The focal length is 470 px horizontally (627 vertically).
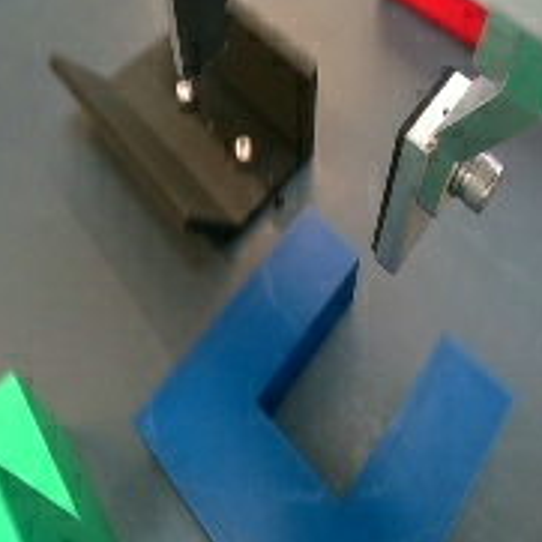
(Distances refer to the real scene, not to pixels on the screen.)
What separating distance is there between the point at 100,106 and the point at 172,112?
47 millimetres

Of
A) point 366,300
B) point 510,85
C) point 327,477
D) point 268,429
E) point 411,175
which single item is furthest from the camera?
point 366,300

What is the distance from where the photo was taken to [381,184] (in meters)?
0.25

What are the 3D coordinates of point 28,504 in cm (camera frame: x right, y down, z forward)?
(-5.6, 4.0, 10.8)

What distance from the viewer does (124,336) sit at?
219 mm

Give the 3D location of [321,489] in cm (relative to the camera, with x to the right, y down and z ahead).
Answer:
(1.7, 5.5, 16.1)

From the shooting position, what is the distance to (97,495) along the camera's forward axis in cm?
19.1

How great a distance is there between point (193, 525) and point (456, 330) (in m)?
0.13

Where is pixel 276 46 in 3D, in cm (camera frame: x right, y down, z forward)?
(0.3, -8.3, 22.5)

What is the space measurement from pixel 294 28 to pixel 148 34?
0.10 m

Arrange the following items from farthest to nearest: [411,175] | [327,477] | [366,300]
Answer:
1. [366,300]
2. [327,477]
3. [411,175]

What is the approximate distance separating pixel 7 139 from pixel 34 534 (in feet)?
0.74

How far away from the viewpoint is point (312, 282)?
0.19m

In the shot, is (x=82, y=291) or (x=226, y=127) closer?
(x=82, y=291)

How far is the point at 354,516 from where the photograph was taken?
0.518 feet

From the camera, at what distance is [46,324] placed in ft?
0.73

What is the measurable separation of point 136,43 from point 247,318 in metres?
0.19

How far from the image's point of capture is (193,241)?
0.24 meters

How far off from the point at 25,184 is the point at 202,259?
11.1 centimetres

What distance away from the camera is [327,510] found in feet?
0.52

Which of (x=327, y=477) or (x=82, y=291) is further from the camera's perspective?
(x=82, y=291)

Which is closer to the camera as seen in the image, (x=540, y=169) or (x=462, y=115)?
(x=462, y=115)

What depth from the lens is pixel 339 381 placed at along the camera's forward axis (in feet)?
0.68
